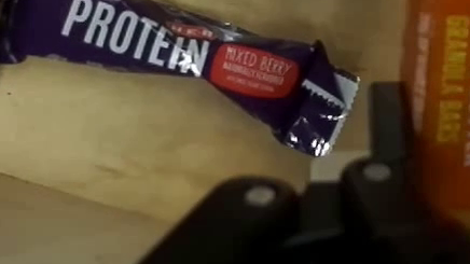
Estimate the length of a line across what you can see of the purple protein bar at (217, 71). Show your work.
True size ~ 14.5 cm
Edges: (4, 0), (347, 115)
Apparent size = sqrt((347 - 4)**2 + (115 - 0)**2) = 362 px
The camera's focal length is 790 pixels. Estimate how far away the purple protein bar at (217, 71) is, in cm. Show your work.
Depth = focal length * true size / apparent size = 790 * 14.5 / 362 = 31.6 cm
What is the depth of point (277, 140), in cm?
36.8
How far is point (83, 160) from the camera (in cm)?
35.3
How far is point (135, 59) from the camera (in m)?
0.313
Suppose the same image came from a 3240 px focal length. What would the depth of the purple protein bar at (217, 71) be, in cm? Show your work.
Depth = focal length * true size / apparent size = 3240 * 14.5 / 362 = 129.8 cm
